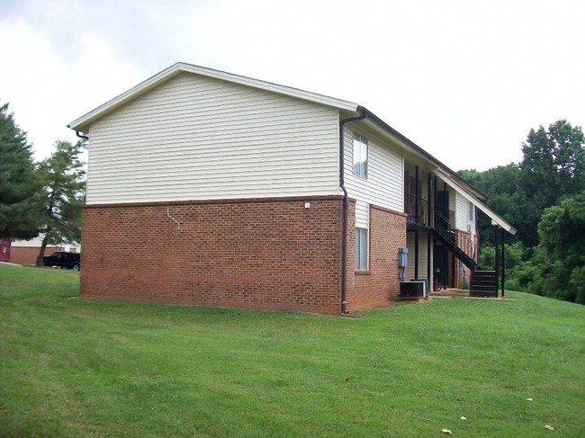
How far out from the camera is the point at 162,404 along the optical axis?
658 cm

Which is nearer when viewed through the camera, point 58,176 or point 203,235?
point 203,235

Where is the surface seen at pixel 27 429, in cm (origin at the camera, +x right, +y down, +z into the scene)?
(-258, 205, 575)

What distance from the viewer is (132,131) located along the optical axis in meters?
18.2

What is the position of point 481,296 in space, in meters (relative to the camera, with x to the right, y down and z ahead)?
(6.82, 2.78, 21.23)

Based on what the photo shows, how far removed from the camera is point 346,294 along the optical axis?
1476cm

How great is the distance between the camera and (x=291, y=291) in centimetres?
1509

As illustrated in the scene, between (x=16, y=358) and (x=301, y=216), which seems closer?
(x=16, y=358)

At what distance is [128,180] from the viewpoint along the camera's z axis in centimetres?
1802

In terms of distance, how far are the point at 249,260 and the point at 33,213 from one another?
24558mm

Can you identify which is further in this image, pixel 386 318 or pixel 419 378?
pixel 386 318

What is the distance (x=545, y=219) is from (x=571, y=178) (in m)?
27.0

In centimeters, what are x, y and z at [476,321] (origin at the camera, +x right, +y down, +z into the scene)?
(407, 227, 1306)

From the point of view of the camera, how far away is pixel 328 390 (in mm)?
7289

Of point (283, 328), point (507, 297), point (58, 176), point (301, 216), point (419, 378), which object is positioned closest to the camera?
point (419, 378)

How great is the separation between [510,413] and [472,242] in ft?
86.8

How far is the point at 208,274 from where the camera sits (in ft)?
53.3

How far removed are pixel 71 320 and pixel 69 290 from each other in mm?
8202

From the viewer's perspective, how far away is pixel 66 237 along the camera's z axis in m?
43.7

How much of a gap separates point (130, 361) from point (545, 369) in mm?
6275

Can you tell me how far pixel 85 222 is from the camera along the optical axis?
60.5 feet

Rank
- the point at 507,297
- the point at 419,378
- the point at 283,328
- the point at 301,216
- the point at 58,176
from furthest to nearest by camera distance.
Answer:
the point at 58,176, the point at 507,297, the point at 301,216, the point at 283,328, the point at 419,378

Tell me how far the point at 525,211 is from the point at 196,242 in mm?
55739
